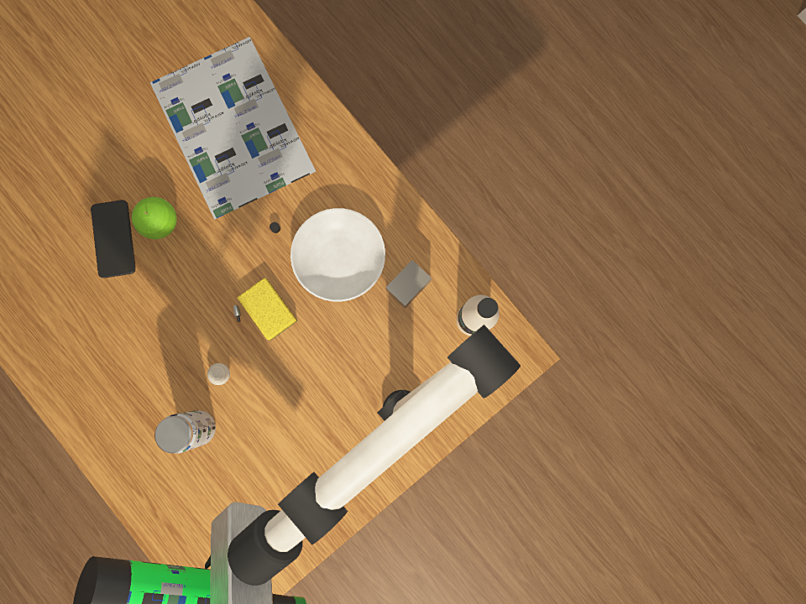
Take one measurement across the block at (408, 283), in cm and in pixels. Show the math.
Physical span ~ 7.0 cm
Endpoints: (395, 298), (422, 269)
Span in pixels = sqrt((422 - 395)**2 + (298 - 269)**2) = 40 px
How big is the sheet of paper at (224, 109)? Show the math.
Physical span ~ 29.5 cm
Endpoints: (200, 58), (264, 194)
Span in pixels = sqrt((264 - 200)**2 + (194 - 58)**2) = 150 px
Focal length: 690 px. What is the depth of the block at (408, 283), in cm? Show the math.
Depth = focal length * physical span / span in pixels = 690 * 7.0 / 40 = 120.8 cm
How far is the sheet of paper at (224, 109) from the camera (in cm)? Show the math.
Depth = focal length * physical span / span in pixels = 690 * 29.5 / 150 = 135.7 cm
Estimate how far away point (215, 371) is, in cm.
121.3
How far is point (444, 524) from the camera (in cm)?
202.7
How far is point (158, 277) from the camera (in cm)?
127.0
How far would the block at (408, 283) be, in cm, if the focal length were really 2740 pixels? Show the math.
Depth = focal length * physical span / span in pixels = 2740 * 7.0 / 40 = 479.5 cm
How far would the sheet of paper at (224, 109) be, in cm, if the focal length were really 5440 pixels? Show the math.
Depth = focal length * physical span / span in pixels = 5440 * 29.5 / 150 = 1069.9 cm
